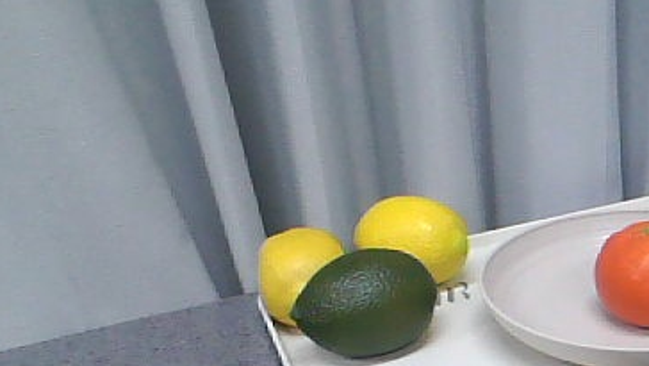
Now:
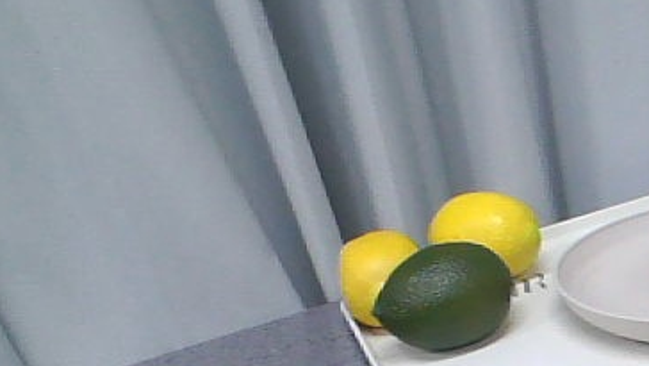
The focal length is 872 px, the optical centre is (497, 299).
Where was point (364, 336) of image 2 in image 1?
[279, 335]
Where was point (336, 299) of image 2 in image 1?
[252, 291]
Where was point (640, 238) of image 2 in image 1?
[567, 256]
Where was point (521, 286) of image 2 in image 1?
[445, 295]
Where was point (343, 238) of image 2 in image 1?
[265, 230]
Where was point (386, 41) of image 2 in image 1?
[325, 32]
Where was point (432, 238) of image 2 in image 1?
[358, 241]
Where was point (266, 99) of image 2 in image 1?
[194, 81]
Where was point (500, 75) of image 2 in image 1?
[439, 79]
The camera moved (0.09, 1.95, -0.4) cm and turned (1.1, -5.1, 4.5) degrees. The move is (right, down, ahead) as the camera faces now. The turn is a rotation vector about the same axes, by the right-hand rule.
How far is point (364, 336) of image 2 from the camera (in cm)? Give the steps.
Match in image 1: (279, 335)
Lens distortion: small
Without the rotation = (279, 335) rotated by (-1.1, 5.1, -4.5) degrees = (364, 365)
Shift in y = 365 - 336 = 29 px
Pixels from centre = 365 - 299 = 66 px
Depth = (focal length * move down - pixels from centre * move ahead) / shift = (872 * 1.95 - 66 * (-0.4)) / 29 = (1700.4 - (-26.4)) / 29 = 1726.8 / 29 = 59.5 cm
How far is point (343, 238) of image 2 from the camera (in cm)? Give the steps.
Match in image 1: (265, 230)
Lens distortion: small
Without the rotation = (265, 230) rotated by (-1.1, 5.1, -4.5) degrees = (343, 263)
Shift in y = 263 - 238 = 25 px
Pixels from centre = 263 - 299 = -36 px
Depth = (focal length * move down - pixels from centre * move ahead) / shift = (872 * 1.95 - (-36) * (-0.4)) / 25 = (1700.4 - 14.4) / 25 = 1686 / 25 = 67.4 cm
